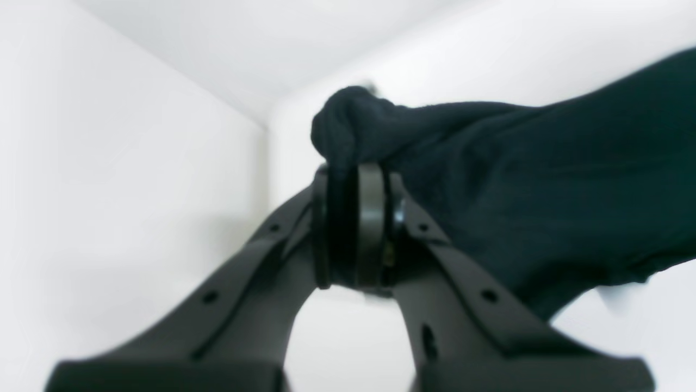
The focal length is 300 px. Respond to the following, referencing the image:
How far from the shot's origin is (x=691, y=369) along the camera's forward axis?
0.263 metres

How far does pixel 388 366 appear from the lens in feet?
1.356

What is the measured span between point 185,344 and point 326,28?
60.9cm

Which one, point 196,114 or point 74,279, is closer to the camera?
point 74,279

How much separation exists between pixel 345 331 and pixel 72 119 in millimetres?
507

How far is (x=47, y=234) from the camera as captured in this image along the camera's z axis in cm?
37.6

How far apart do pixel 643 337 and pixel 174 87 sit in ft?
2.495

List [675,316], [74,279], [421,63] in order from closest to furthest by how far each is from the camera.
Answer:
[675,316] → [74,279] → [421,63]

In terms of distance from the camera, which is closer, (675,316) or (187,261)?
(675,316)

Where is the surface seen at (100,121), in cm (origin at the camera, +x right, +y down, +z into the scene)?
(-38.4, -11.8, 44.2)

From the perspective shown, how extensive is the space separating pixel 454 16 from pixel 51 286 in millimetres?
767

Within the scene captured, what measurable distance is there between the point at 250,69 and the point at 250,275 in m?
0.621

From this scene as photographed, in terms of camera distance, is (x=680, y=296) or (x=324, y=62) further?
(x=324, y=62)

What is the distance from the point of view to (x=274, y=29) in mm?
532

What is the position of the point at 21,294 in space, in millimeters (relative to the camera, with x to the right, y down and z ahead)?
(-402, 115, 348)

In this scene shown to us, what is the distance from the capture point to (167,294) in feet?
1.600

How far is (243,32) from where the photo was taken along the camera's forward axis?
1.721 feet

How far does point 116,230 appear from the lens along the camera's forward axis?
0.443m

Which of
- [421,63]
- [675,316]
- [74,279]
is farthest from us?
[421,63]

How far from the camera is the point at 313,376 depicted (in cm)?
47.2

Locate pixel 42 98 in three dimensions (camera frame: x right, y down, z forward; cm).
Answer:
(-42.0, -13.6, 38.9)

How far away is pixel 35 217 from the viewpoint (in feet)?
1.208

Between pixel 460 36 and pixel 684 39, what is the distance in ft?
0.982
